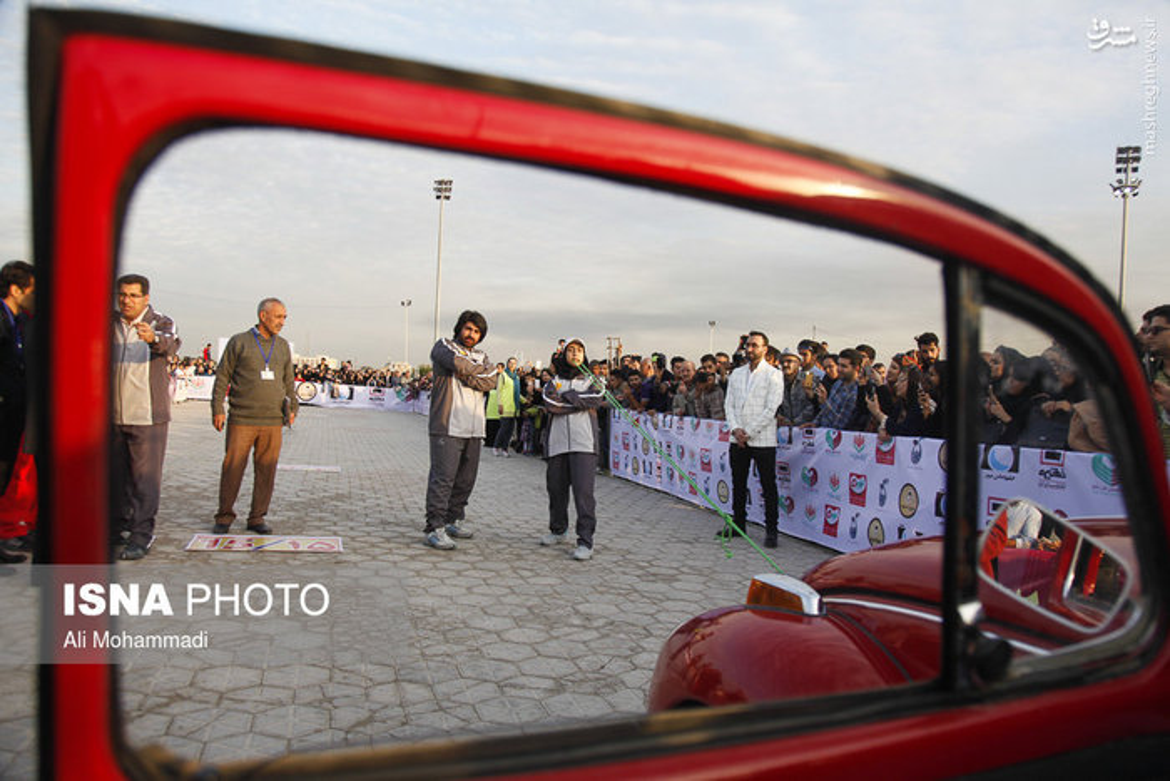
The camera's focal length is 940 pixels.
Would the red car body at pixel (x=859, y=629) be more than 5 meters from the camera in this shot? Answer yes or no.
No.
what is distance of the spot at (x=913, y=196) to the camera
Answer in metres.
1.93
Looking at this photo, is the spot at (x=1129, y=383) or the spot at (x=612, y=142) farther from where the picture was taken?
spot at (x=1129, y=383)
What is the direct line distance between the spot at (x=1129, y=383) and the red car body at pixel (x=859, y=629) (metres)?
0.84
what is distance of the spot at (x=968, y=415) to the camera
Answer in metres.
1.94
The spot at (x=612, y=142) to the spot at (x=968, y=415), how far (metres)?
0.92
